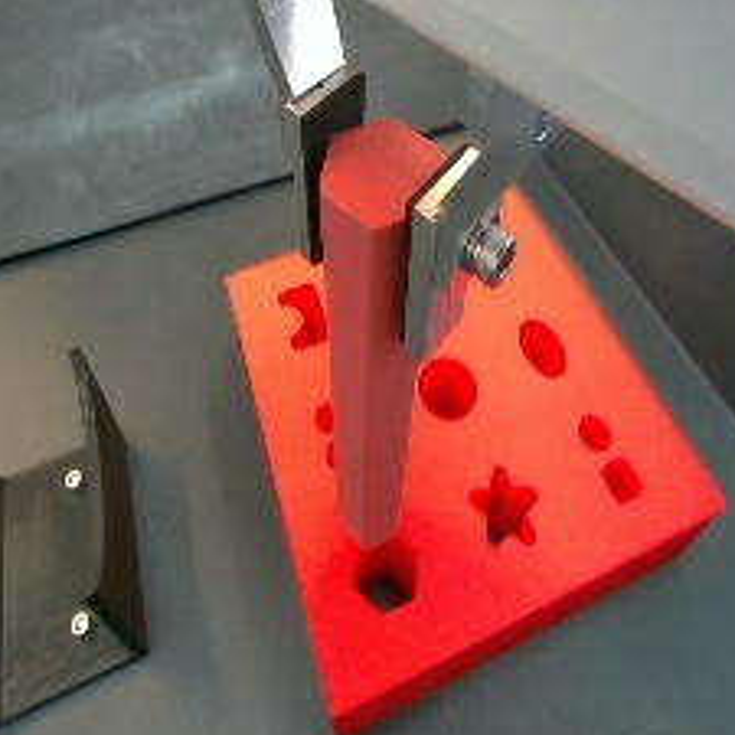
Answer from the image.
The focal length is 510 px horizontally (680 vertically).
**Report the depth value at the point at (632, 517). Reply in plain English.**
27 centimeters or so.

**Camera-to-point at (187, 135) range? Reply in plain English.**
The point at (187, 135) sits about 45 centimeters away.

**Pick the farther one: the point at (423, 625) or the point at (677, 423). Reply in plain English.**
The point at (677, 423), I'd say.

